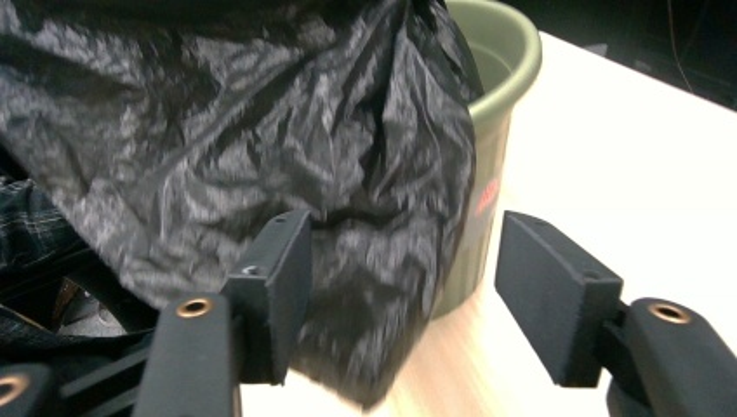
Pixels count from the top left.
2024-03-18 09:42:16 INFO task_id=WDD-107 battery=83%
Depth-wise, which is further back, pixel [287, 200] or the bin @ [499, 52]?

The bin @ [499, 52].

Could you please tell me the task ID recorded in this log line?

WDD-107

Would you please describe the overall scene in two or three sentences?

A green bin stands on a pale tabletop, with a black plastic bag draped across the front and left of it. Dark gripper fingers reach in from the lower edge of the view. The background beyond the table is dark.

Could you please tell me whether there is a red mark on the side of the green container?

Yes, there is.

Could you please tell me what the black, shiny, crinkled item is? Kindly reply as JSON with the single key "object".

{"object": "plastic bag"}

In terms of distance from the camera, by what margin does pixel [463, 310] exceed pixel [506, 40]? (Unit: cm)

6.4 cm.

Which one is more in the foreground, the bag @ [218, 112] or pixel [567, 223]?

The bag @ [218, 112].

